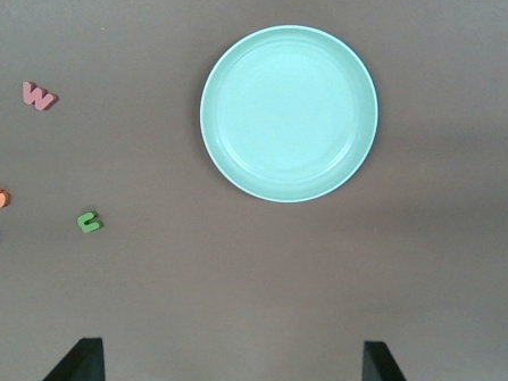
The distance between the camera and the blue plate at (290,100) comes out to 51 centimeters.
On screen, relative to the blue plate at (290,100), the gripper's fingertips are lower.
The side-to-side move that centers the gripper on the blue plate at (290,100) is 4 centimeters right.
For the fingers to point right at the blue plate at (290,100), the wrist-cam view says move up.
